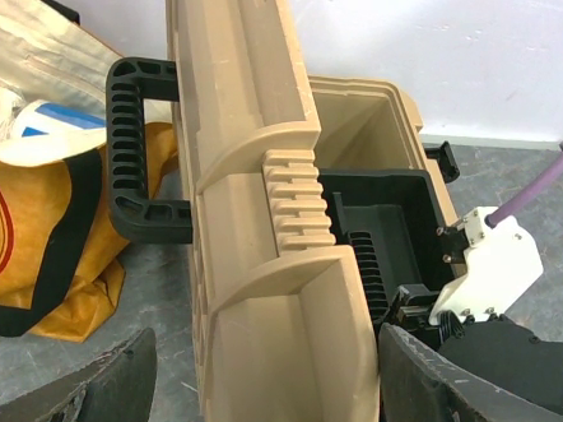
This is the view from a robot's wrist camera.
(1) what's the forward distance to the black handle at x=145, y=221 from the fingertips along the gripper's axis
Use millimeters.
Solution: 128 mm.
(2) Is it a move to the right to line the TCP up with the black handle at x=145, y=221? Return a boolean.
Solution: False
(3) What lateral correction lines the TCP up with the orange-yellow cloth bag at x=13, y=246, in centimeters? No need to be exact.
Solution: 23 cm left.
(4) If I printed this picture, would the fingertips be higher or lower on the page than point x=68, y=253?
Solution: Lower.
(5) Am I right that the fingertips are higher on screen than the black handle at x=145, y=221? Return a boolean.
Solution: False.
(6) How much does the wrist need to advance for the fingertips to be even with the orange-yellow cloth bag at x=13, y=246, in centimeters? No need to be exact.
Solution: 23 cm.
